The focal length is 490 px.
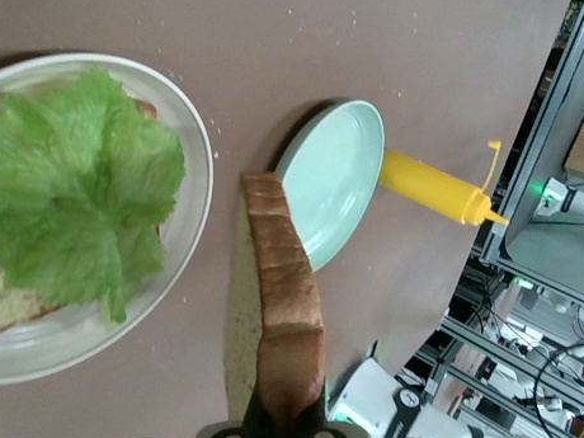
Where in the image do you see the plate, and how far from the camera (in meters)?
[69,357], 0.336 meters

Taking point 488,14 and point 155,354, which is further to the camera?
point 488,14

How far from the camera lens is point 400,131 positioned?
0.68m

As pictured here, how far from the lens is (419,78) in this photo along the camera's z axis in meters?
0.66

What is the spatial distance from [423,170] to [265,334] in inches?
20.32

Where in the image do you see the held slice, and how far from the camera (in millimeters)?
[286,310], 141 millimeters

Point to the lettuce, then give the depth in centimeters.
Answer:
(65, 194), 27.2 centimeters

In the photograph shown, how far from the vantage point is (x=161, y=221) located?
13.06 inches

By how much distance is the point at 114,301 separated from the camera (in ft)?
1.00

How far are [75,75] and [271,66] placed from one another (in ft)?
0.59

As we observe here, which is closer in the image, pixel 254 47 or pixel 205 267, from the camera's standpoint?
pixel 254 47

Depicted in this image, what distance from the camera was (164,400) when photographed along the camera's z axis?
0.49m

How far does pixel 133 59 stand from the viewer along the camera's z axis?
0.31 meters

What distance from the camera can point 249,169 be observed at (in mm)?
442

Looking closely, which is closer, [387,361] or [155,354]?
[155,354]

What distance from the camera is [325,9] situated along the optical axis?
0.43 meters

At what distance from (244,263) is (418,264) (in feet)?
3.14

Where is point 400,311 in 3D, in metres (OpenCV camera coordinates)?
(0.251, 0.213, 1.123)

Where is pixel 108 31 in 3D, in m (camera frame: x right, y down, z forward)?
(-0.105, -0.108, 0.286)

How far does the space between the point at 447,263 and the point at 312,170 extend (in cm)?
93.9
